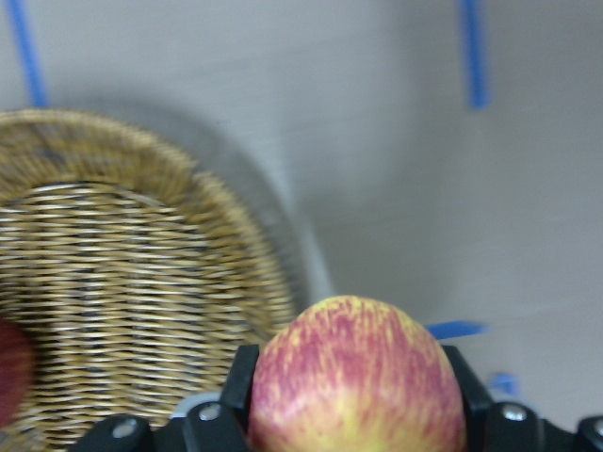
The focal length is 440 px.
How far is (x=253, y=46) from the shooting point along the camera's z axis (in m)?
0.23

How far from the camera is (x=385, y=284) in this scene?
0.25 m

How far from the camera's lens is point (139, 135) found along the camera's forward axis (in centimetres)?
21.5

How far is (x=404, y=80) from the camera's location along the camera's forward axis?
22.8 cm

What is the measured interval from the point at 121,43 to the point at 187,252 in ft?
0.39

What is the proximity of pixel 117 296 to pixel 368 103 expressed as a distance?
0.18m

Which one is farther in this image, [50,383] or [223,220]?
[50,383]

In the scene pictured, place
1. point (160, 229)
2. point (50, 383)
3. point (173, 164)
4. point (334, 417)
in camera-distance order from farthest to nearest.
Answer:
point (50, 383) → point (160, 229) → point (173, 164) → point (334, 417)

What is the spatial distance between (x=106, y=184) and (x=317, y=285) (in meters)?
0.13

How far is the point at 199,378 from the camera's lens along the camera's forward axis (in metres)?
0.26

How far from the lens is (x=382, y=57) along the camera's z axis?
22.6 centimetres

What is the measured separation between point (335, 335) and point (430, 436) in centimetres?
3.3

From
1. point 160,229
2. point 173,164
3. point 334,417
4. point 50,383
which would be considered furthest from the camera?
point 50,383

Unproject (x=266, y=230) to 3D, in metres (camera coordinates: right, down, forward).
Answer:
(-0.024, 0.002, 0.246)

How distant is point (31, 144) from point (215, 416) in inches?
7.50

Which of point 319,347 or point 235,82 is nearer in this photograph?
point 319,347

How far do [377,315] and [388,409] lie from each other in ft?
0.09

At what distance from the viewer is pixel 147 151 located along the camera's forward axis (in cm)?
21.9

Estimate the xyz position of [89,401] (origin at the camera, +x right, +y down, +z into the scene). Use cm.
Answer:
(-13.6, 10.9, 27.1)

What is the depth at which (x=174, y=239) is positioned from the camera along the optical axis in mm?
248

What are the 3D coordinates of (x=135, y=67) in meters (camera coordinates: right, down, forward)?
(-0.093, -0.085, 0.234)

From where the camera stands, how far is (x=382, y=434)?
0.342ft

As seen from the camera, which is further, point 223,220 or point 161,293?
point 161,293
